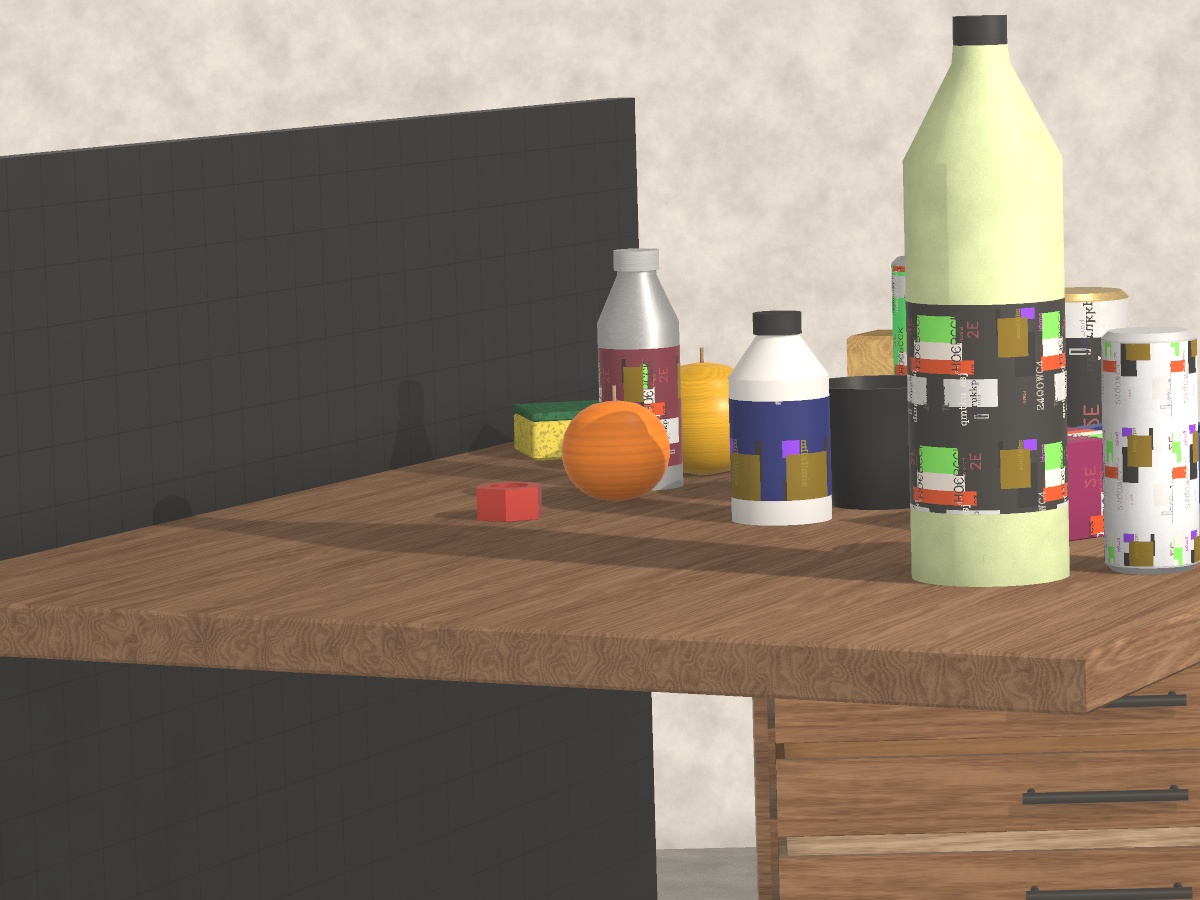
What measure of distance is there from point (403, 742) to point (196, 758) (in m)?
0.269

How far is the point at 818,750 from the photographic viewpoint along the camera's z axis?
4.465 metres

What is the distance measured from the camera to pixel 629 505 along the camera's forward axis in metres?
2.902

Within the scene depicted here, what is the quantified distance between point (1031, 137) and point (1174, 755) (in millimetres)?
1867

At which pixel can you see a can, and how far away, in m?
(1150, 450), 2.511 m

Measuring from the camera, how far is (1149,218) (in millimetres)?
5556

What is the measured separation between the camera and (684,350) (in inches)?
219.93

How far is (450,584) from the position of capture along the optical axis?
101.02 inches

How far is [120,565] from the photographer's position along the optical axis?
2687 mm

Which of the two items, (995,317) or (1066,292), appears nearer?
(995,317)

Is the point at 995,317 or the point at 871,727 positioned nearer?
the point at 995,317

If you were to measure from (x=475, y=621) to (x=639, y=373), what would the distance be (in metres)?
0.572

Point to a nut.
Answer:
(509, 501)

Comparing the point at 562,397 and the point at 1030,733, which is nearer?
the point at 562,397

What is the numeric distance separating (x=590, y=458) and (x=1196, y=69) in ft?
9.111

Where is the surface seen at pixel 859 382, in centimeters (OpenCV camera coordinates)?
(16.6, -4.3, 290.5)

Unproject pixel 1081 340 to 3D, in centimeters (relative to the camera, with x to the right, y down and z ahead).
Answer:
(31.2, -7.1, 294.6)

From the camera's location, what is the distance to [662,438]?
2.912 m

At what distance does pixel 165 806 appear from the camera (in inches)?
113.89
